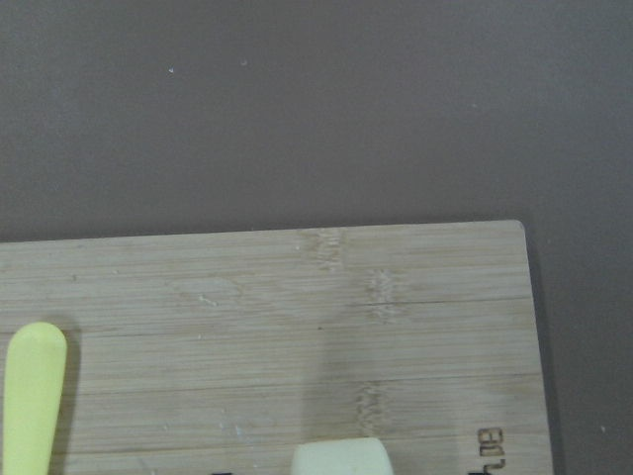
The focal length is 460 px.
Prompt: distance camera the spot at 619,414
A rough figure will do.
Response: 20 centimetres

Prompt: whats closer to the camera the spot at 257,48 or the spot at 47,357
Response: the spot at 47,357

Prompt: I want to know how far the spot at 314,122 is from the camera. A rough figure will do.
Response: 23 centimetres

